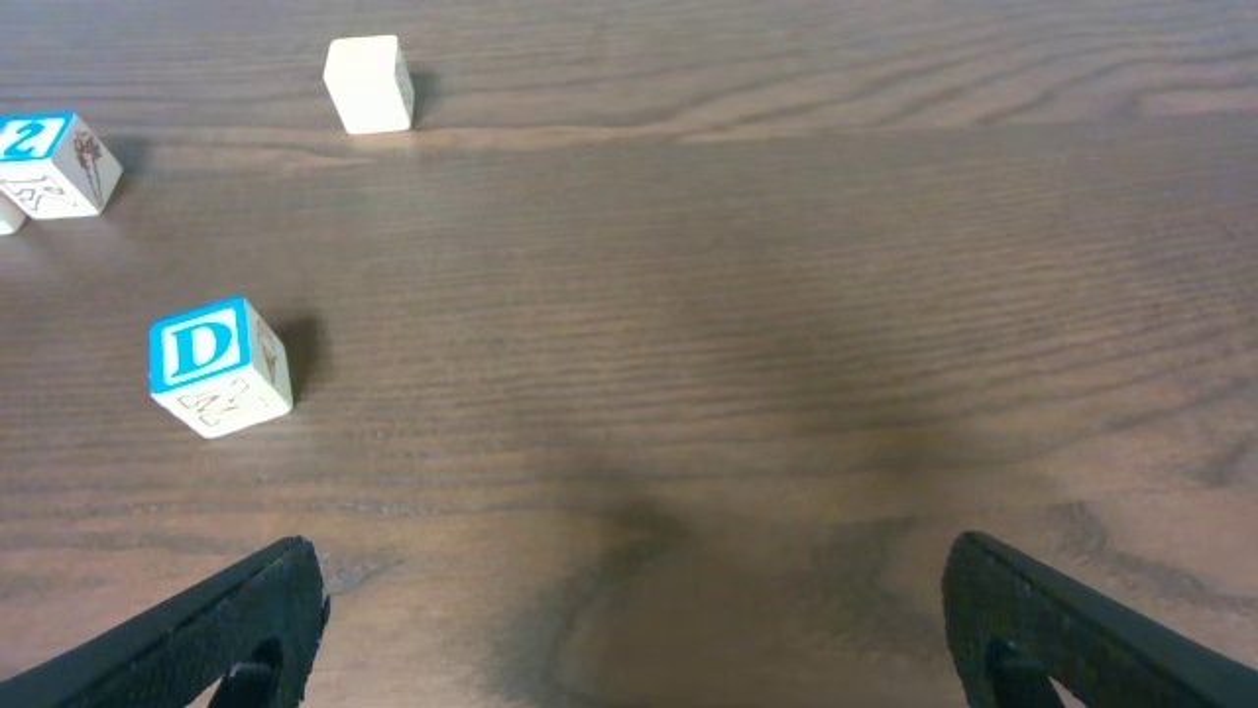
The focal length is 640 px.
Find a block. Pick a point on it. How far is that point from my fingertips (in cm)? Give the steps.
Where the fingertips would meet: pixel (622, 585), depth ~ 9.5 cm
Block: pixel (221, 384), depth ~ 19.4 cm
Forward = object depth - fingertip depth = 19.4 - 9.5 = 9.9 cm
Right of the fingertips ~ -12.3 cm
Down from the fingertips ~ -2.5 cm
Distance = sqrt(forward**2 + right**2 + down**2) = sqrt(9.9**2 + (-12.3)**2 + (-2.5)**2) = 16.0 cm
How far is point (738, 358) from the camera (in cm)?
22.8
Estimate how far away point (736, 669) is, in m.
0.174
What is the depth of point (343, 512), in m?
0.199
